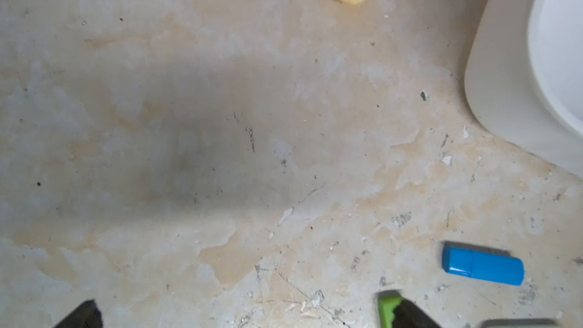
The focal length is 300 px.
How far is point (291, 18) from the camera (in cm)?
22.4
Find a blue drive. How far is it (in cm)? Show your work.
Pixel: (479, 265)
Edges: (442, 258), (524, 273)
Apparent size = sqrt((524 - 442)^2 + (273 - 258)^2) = 83 px
Real size: about 5.4 cm
Distance from the camera = focal length * real size / apparent size = 300 * 5.4 / 83 = 19.5 cm
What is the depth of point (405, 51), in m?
0.225
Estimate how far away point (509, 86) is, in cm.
17.2
